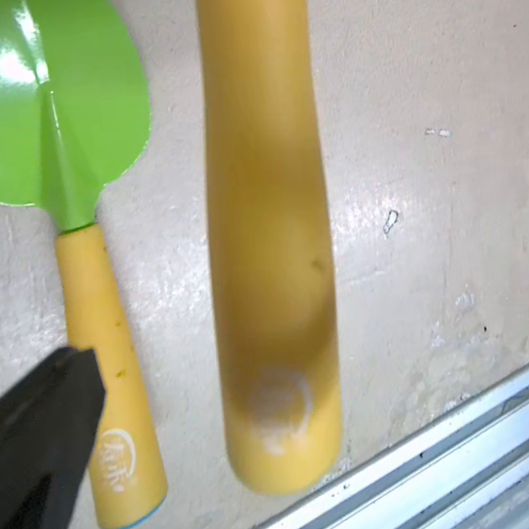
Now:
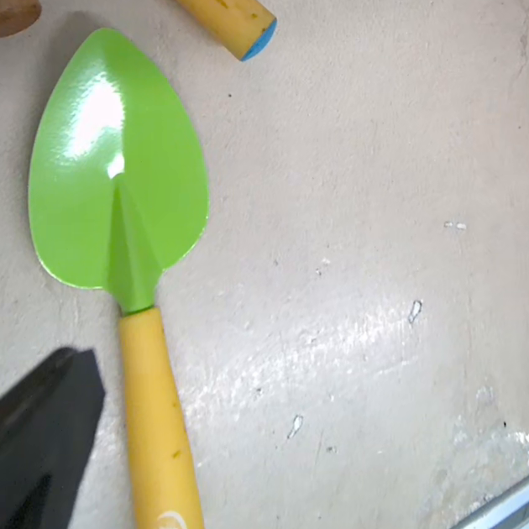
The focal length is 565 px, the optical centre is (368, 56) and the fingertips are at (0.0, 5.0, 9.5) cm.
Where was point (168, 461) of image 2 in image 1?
[113, 379]
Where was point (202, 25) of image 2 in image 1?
out of view
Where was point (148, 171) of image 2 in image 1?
[77, 81]
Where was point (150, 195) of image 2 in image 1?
[82, 107]
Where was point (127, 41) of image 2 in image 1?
out of view
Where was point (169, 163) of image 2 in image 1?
[102, 71]
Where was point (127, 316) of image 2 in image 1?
[64, 234]
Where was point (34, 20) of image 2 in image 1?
out of view
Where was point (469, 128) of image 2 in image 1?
[457, 28]
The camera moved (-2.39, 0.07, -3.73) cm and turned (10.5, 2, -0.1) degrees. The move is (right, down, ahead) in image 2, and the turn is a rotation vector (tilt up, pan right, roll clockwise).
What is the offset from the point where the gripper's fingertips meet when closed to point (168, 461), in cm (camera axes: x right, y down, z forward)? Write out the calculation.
Same point in image 1: (113, 379)
Lens distortion: small
Corrected for the turn = (113, 379) rotated by (-10.5, -2, 0.1) degrees = (50, 542)
Shift in x = 50 - 168 = -118 px
Pixels from centre = 50 - 368 = -318 px
Depth = (focal length * move right - pixels from centre * move ahead) / shift = (565 * (-2.39) - (-318) * (-3.73)) / (-118) = (-1350.35 - 1186.14) / (-118) = -2536.49 / (-118) = 21.5 cm
Right of the camera: about -7.6 cm
Down from the camera: about 14.5 cm
From the fingertips = (right, down, depth) - fingertips = (-7.6, 14.5, 21.5) - (0.0, 5.0, 9.5) = (-7.6, 9.5, 12.0) cm
Between the fingers? no
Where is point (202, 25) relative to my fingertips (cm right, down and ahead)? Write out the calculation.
Same point in image 1: out of view, so can't triangulate
Depth: about 25.4 cm
Right of the camera = (x - centre x) * depth / focal length = (202 - 368) * 25.4 / 565 = -7.5 cm
Down from the camera = (y - centre y) * depth / focal length = (25 - 56) * 25.4 / 565 = -1.4 cm
From the fingertips = (right, down, depth) - fingertips = (-7.5, -1.4, 25.4) - (0.0, 5.0, 9.5) = (-7.5, -6.4, 15.9) cm
Between the fingers? no
